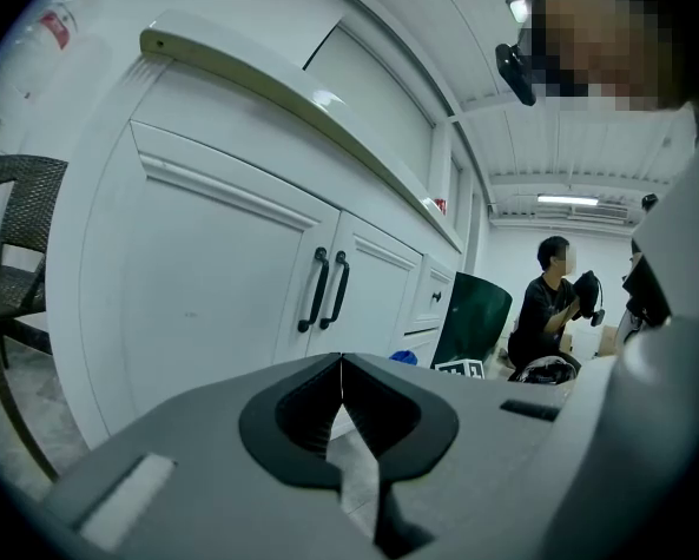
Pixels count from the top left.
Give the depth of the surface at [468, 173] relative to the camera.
224.1 cm
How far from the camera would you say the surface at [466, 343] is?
83.3 cm
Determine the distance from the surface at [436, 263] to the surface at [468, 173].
288.1 cm
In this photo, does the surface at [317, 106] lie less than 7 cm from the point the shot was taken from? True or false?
False
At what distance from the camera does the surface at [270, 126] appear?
16.0 cm
